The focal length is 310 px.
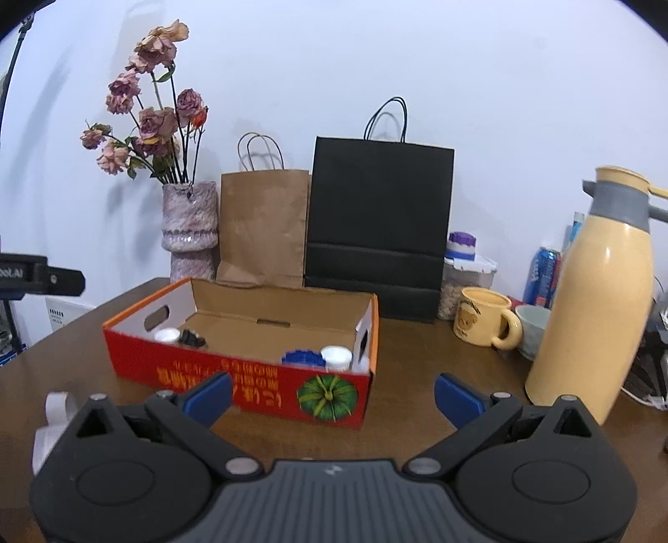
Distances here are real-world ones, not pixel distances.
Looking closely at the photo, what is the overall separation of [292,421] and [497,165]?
628 mm

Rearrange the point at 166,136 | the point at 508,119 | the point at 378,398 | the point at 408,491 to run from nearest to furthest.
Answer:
the point at 408,491
the point at 378,398
the point at 166,136
the point at 508,119

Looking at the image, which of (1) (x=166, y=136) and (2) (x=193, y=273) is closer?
(1) (x=166, y=136)

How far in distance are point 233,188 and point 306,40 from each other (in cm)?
38.9

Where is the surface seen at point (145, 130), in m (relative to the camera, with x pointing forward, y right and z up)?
(0.431, -0.350, 0.317)

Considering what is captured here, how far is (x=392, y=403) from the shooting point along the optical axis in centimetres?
34.3

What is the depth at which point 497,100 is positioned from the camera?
503 mm

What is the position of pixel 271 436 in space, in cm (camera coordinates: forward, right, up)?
(28.0, -6.3, -13.1)

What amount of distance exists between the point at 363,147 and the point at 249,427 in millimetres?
471

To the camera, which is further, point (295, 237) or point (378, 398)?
point (295, 237)

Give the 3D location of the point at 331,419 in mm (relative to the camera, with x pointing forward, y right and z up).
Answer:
(298, -4, -118)

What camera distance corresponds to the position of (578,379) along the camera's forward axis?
268mm

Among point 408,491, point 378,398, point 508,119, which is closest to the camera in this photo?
point 408,491

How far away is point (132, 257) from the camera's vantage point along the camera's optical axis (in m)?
0.760

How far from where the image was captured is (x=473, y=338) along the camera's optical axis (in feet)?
1.602

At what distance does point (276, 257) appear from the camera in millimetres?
616

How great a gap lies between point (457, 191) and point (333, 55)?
0.408 meters

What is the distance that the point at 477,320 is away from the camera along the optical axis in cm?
47.7

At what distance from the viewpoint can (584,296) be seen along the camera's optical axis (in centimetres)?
25.9

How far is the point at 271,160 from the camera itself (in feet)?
1.924

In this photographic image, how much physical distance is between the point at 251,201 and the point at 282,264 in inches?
5.85

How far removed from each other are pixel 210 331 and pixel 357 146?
40.3 centimetres

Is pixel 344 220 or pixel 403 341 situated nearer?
pixel 403 341
